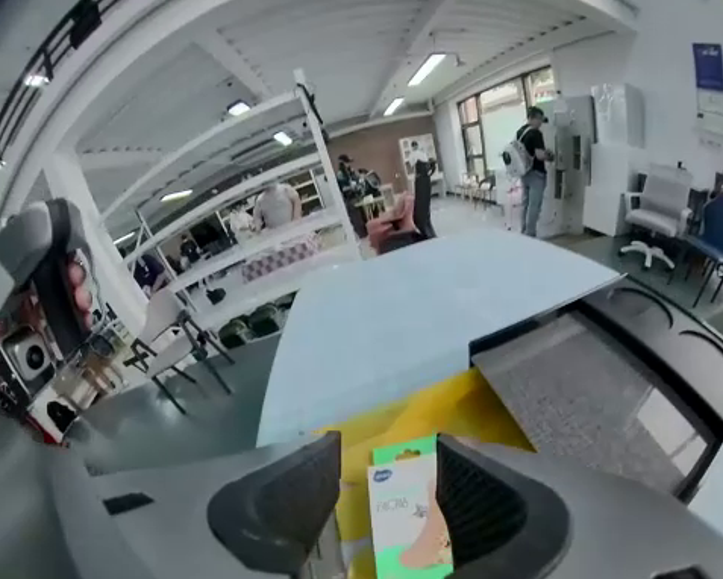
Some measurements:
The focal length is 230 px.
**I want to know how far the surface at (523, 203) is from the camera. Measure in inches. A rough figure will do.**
Roughly 106 in from the viewpoint.

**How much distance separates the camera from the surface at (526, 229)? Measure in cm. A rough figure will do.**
Close to 272 cm.

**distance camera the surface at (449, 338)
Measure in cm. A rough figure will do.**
32 cm or so.

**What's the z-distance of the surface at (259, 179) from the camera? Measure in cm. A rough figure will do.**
It's 147 cm away.

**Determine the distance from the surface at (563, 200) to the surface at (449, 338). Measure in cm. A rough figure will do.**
It comes to 355 cm.

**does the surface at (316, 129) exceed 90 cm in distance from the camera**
yes

